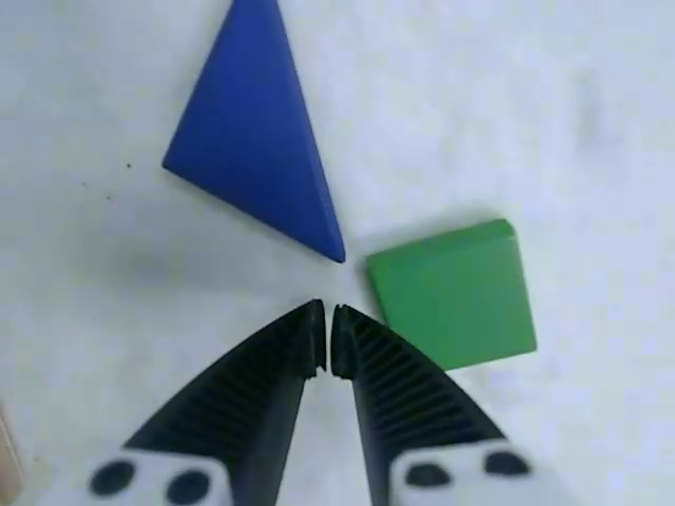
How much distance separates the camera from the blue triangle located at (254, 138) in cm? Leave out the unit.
10.2
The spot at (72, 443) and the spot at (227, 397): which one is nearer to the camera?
spot at (227, 397)
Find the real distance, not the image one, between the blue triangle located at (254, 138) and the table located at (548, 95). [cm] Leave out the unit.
6.4
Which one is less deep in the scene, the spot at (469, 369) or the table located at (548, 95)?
table located at (548, 95)
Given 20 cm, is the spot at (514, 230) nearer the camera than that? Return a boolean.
True
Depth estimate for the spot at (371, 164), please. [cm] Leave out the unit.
11.1
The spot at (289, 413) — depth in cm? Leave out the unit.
10.6
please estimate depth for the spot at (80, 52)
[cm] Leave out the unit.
10.5
